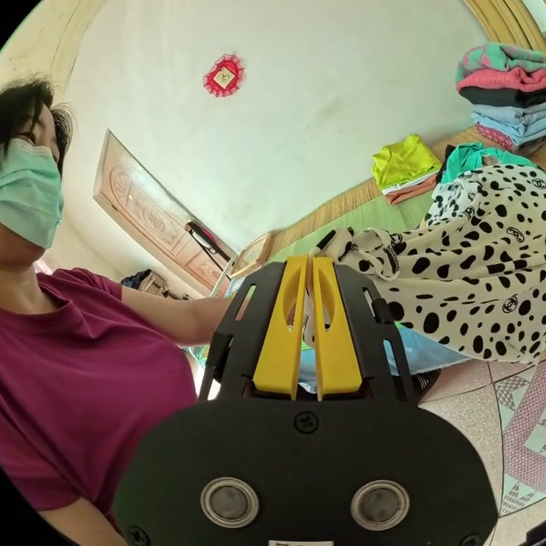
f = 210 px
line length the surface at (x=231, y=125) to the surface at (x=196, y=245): 120.9 centimetres
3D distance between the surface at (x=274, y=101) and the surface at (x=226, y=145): 41.0 centimetres
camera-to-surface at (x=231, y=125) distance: 104.2 centimetres
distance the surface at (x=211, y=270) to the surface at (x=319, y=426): 226.1 centimetres
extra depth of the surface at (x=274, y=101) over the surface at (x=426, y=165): 29.8 centimetres
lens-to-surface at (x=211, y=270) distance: 220.2 centimetres
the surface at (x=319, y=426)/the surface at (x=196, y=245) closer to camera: The surface at (x=319, y=426)
